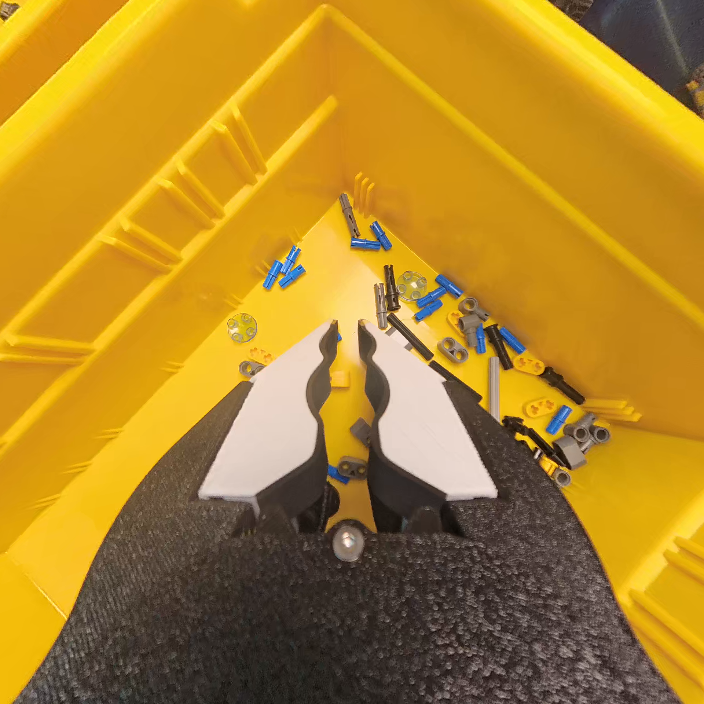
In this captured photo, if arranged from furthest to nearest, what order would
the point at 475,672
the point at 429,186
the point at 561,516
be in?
the point at 429,186 → the point at 561,516 → the point at 475,672

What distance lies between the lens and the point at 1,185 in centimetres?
6.4

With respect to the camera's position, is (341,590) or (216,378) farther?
(216,378)

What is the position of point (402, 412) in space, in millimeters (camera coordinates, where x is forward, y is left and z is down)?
(84, -14, 17)

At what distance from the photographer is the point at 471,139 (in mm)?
86

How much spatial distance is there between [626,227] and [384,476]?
0.09 metres

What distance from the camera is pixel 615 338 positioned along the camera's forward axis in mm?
104

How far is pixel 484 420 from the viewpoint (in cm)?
8.1

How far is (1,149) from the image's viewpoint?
6.2 centimetres

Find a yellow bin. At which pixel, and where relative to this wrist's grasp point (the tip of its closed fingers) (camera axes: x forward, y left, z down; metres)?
(152, 228), offset (-0.057, 0.065, -0.026)

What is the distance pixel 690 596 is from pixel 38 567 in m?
0.27

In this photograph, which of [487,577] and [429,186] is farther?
[429,186]

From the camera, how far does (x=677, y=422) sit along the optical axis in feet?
0.37

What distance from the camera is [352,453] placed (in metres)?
0.15

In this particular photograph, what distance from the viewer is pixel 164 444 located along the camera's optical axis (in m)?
0.15

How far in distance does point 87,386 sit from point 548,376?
0.20 meters

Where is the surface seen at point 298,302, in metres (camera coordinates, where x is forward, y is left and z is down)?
(0.157, 0.028, -0.026)

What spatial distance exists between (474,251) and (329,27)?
8.8 cm
